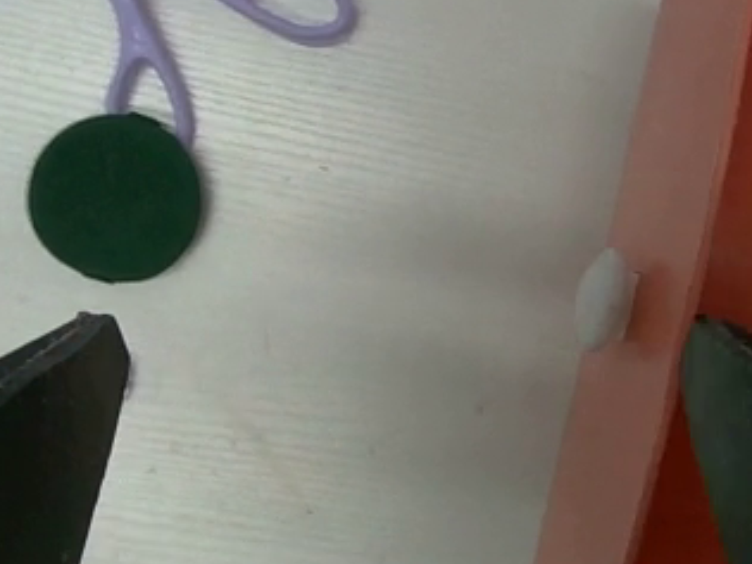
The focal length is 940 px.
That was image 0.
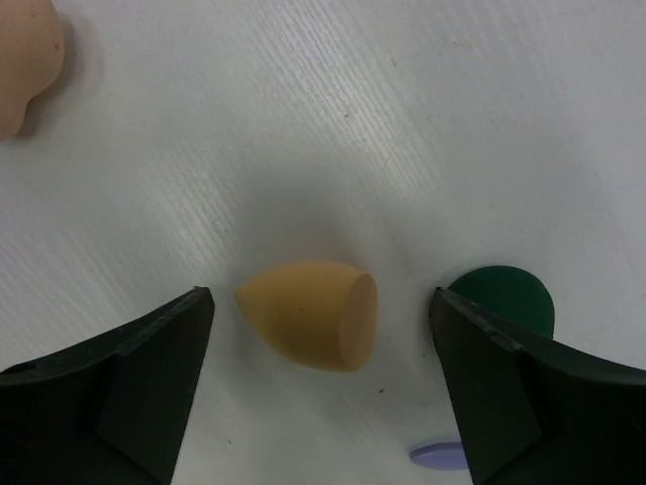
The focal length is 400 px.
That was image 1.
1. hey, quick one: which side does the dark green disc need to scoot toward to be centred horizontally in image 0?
right
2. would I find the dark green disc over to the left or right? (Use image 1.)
right
